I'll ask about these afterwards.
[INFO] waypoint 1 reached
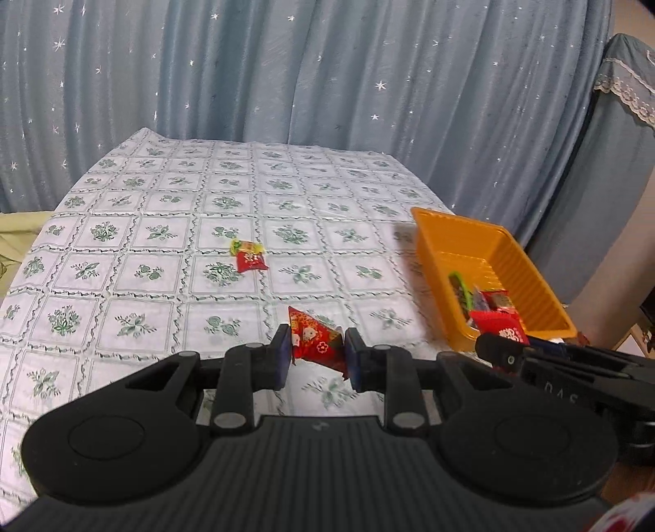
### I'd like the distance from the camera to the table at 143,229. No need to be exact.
approx. 41 centimeters

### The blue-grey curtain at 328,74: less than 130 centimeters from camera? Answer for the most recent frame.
yes

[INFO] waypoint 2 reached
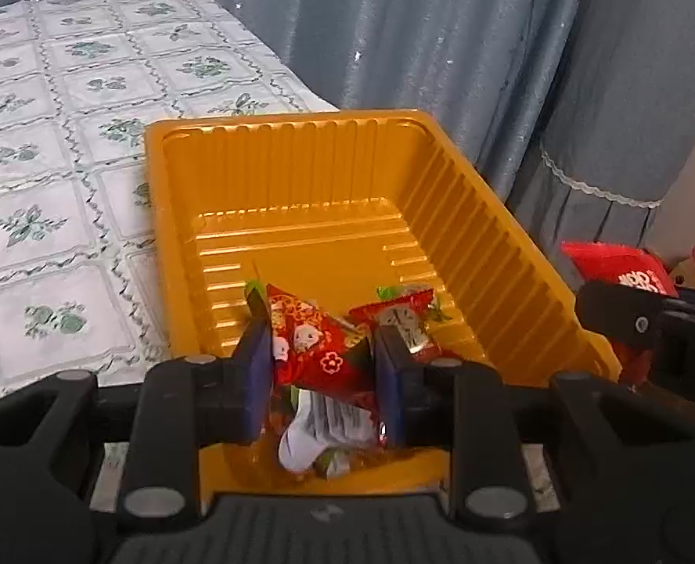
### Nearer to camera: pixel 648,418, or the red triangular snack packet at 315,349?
pixel 648,418

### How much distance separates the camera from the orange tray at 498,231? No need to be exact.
approx. 36 centimeters

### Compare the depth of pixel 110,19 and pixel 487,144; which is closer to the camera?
pixel 110,19

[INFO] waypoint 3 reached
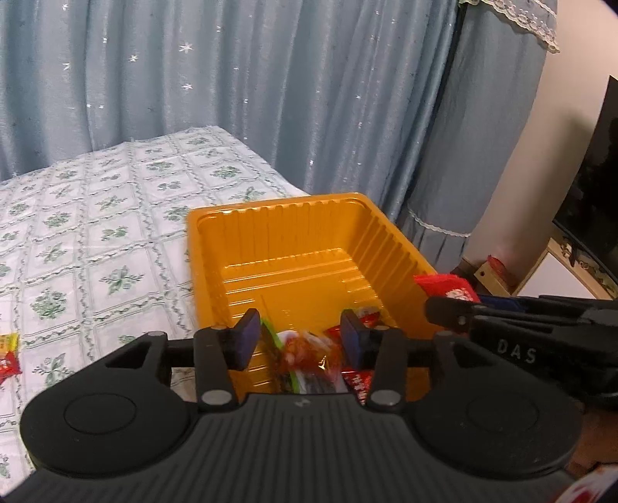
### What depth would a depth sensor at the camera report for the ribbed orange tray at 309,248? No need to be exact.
approx. 35 centimeters

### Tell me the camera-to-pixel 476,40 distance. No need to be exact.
approx. 70 centimeters

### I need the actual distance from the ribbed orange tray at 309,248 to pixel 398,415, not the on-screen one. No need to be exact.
approx. 30 centimeters

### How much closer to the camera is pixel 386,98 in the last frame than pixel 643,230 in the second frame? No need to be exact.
34 centimeters

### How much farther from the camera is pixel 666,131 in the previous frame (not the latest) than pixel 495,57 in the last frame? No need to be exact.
45 centimeters

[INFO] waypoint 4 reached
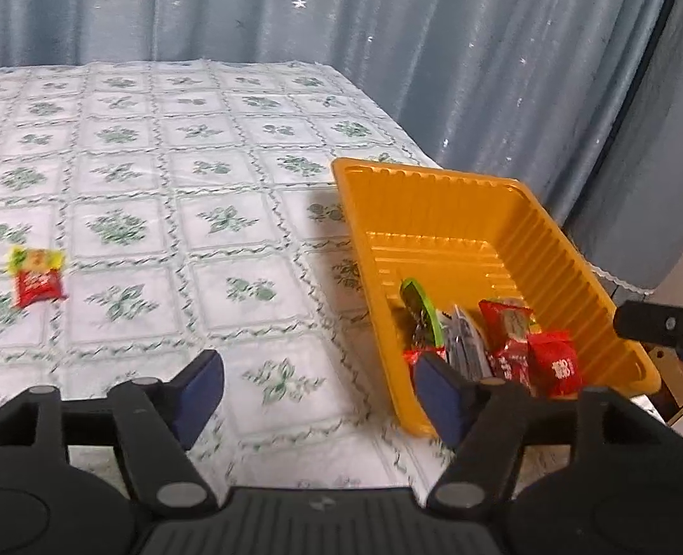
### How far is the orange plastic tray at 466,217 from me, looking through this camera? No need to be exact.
approx. 47 centimeters

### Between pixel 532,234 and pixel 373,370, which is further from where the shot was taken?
pixel 532,234

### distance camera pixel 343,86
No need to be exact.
approx. 75 centimeters

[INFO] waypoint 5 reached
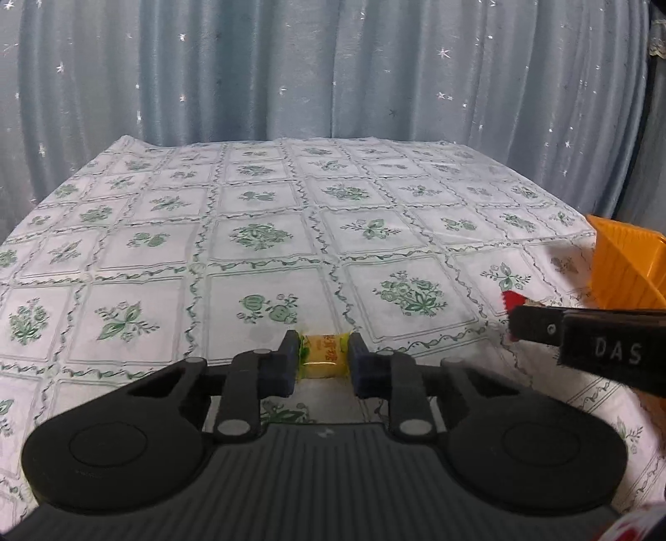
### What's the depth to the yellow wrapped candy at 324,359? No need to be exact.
approx. 15 centimeters

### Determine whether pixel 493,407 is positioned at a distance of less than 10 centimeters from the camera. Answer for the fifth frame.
yes

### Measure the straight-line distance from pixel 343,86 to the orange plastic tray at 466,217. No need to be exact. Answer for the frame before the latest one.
approx. 40 centimeters

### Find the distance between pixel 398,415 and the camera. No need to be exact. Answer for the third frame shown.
approx. 5 centimeters

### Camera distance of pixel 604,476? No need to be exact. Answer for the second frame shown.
approx. 7 centimeters

